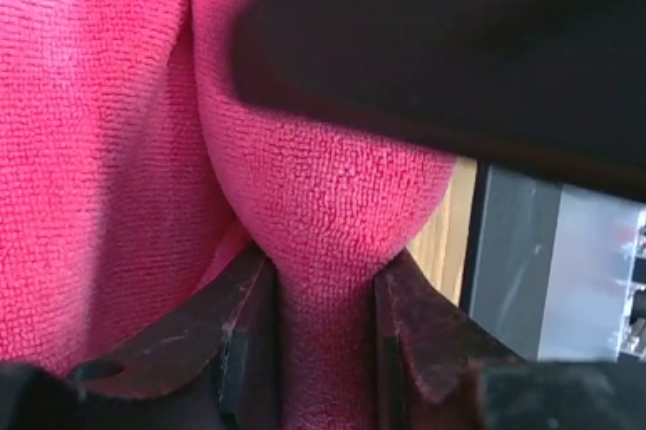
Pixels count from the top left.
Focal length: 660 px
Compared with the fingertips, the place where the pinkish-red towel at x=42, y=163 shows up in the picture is higher.
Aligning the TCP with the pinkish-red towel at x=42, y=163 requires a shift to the left.
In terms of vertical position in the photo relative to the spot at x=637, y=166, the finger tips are further down.
